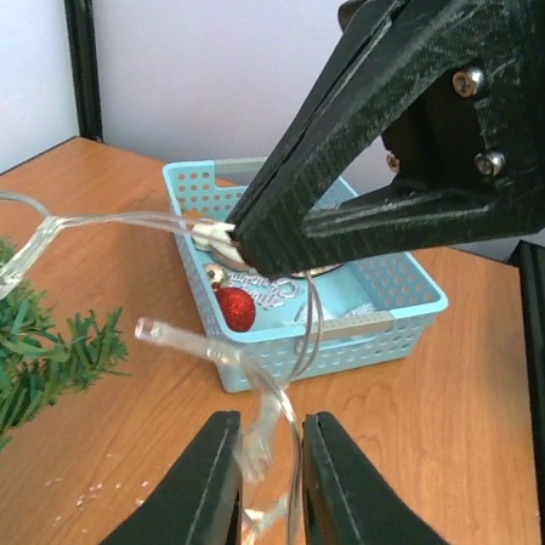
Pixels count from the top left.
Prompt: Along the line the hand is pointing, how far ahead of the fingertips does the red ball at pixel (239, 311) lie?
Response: 12.4 in

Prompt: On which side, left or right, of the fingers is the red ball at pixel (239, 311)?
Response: left

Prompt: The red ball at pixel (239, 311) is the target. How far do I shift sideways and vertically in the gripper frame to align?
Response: left: 1.2 in; down: 5.9 in

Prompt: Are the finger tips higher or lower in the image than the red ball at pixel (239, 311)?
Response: lower

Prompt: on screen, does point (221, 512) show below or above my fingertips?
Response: below

